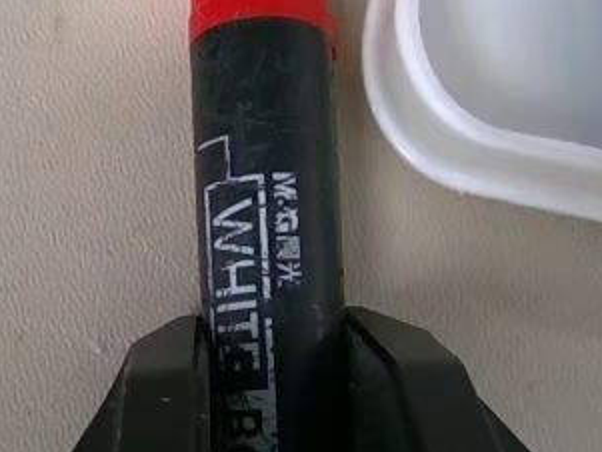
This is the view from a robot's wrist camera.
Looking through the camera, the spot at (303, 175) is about 9.3 centimeters away.
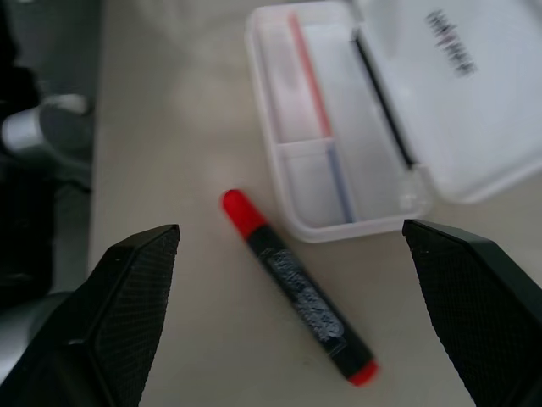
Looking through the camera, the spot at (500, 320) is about 6.2 centimeters away.
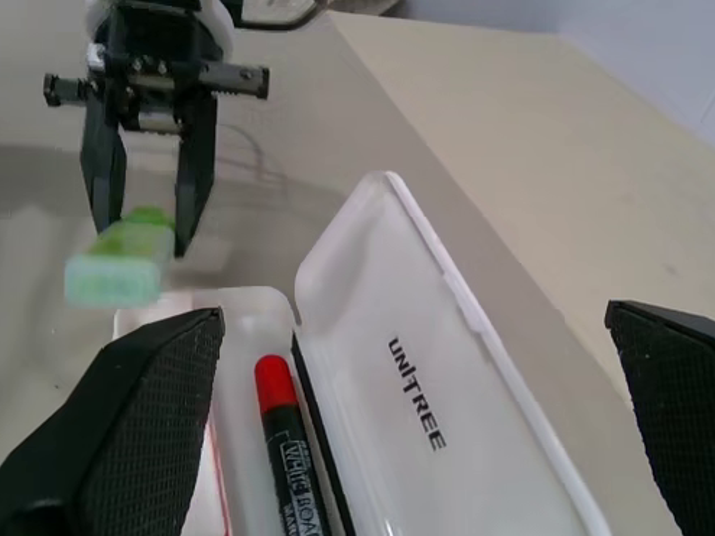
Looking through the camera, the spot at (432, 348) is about 22.5 centimeters away.
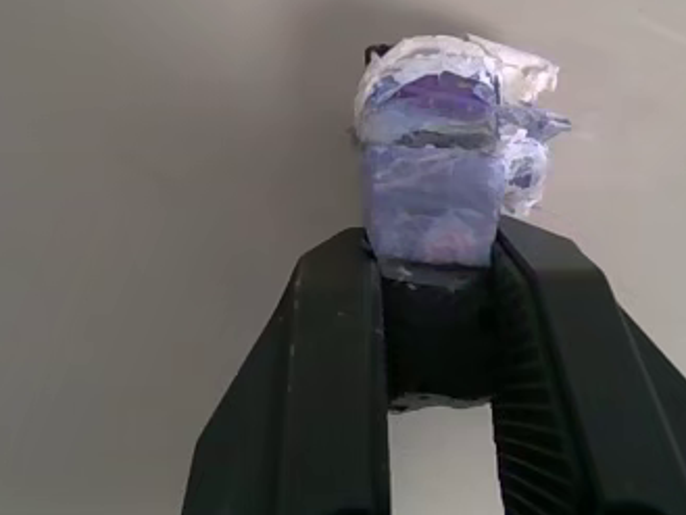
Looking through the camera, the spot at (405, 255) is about 8.3 centimeters away.
